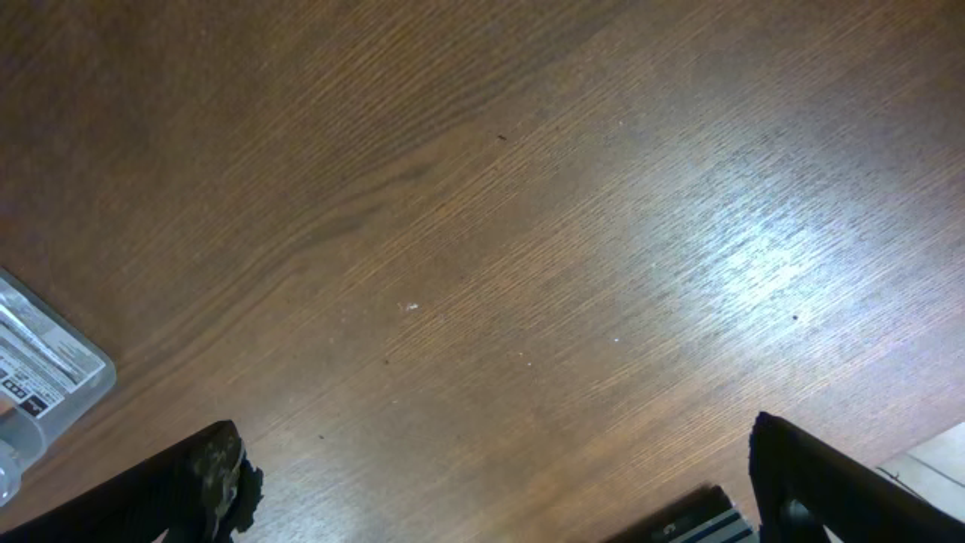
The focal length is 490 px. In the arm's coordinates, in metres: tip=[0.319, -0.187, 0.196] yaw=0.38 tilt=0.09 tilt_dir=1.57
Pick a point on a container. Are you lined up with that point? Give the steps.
Container: at (58, 376)
Where the gripper would land: (468, 212)
Gap right in the picture ~ -0.237 m
Gap up in the picture ~ -0.085 m
Picture right, in the arm's axes = (cos(yaw), sin(yaw)) = (cos(0.38), sin(0.38)) = (0.929, 0.371)
Picture up, in the arm's axes = (-sin(yaw), cos(yaw)) = (-0.371, 0.929)
Move = gap right * picture right + gap up * picture up = -0.237 * (0.929, 0.371) + (-0.085) * (-0.371, 0.929) = (-0.189, -0.167) m
Target = tip + move = (0.319, -0.187) + (-0.189, -0.167) = (0.130, -0.354) m
Length of the move = sqrt((-0.189)**2 + (-0.167)**2) = 0.252 m
Lined up (within 0.02 m)? 0.252 >= 0.02, so no
